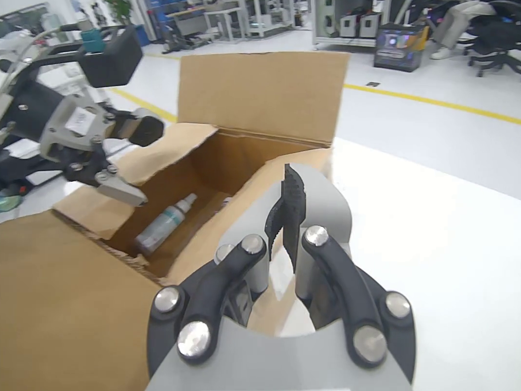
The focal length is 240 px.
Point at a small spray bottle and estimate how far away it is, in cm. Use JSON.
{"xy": [165, 224], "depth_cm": 37.1}
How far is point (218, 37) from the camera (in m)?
5.139
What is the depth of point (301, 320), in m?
0.302
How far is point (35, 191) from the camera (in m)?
1.647
